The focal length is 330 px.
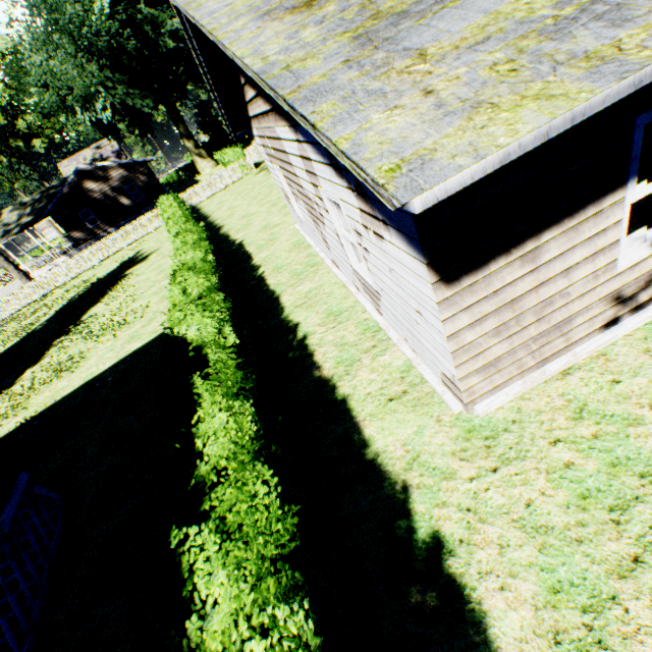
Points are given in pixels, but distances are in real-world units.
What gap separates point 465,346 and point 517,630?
2455 mm

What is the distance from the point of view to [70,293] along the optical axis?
22047 millimetres

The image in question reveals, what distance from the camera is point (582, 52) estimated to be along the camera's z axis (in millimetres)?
1239

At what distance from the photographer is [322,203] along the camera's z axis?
5695mm

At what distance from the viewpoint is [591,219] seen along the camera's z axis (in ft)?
10.3

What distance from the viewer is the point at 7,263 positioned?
81.5 feet

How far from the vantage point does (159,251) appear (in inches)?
801

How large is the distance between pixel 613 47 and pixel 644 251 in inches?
137

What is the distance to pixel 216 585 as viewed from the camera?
2.34 metres

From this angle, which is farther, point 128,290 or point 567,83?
point 128,290

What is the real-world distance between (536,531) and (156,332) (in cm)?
1093

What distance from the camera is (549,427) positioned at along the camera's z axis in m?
3.77

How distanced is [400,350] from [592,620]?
3674 millimetres

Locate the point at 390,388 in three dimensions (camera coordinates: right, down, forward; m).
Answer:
(1.01, 0.98, 5.11)

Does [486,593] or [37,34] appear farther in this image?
[37,34]

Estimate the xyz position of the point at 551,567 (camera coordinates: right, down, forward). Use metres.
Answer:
(2.02, 2.16, 2.91)

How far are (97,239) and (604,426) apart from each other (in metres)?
41.0

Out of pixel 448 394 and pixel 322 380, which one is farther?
pixel 322 380

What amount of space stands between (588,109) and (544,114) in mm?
295

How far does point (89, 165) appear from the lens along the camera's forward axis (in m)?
30.3

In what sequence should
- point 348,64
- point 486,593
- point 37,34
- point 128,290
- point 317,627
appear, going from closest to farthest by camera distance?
point 348,64
point 317,627
point 486,593
point 128,290
point 37,34

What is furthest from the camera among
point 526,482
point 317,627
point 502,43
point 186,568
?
point 526,482

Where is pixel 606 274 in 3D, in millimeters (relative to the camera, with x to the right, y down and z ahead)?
(3109, -570, 3611)
